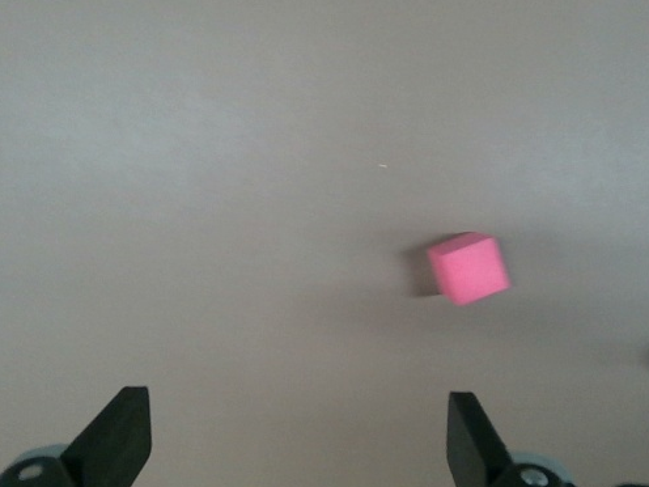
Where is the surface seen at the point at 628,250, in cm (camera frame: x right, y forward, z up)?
(37.5, 61.6, -0.9)

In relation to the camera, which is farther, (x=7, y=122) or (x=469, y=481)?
(x=7, y=122)

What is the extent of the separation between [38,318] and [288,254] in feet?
0.987

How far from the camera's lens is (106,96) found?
567 mm

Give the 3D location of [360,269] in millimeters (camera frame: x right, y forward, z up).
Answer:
(43, 604, -30)

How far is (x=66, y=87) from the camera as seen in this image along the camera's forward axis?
0.564 m

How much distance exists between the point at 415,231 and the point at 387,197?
0.172 feet

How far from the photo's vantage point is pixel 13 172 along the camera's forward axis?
57.3cm

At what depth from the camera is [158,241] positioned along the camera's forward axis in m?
0.590

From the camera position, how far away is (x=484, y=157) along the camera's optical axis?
1.952 feet

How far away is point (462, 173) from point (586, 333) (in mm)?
255

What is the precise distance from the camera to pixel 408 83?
0.581 metres

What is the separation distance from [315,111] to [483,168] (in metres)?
0.209

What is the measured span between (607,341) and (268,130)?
0.490m

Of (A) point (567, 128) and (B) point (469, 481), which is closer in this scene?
(B) point (469, 481)

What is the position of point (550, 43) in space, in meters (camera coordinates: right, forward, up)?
(0.265, 0.581, 0.234)

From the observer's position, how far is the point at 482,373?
626mm

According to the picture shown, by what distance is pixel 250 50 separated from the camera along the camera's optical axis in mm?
568

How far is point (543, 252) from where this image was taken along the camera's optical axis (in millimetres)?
612

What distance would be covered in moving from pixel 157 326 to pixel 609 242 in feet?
1.819
